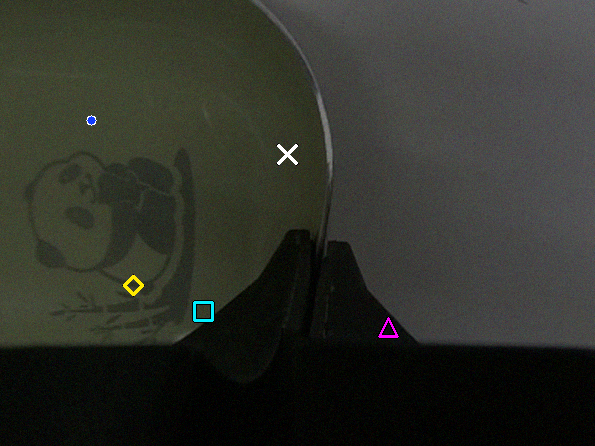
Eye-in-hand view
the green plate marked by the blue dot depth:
17 cm
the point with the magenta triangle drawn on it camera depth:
9 cm
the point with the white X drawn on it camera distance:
17 cm
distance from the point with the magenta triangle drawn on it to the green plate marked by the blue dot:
12 cm
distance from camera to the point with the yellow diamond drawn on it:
18 cm
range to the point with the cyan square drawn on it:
18 cm
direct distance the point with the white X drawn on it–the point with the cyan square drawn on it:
5 cm
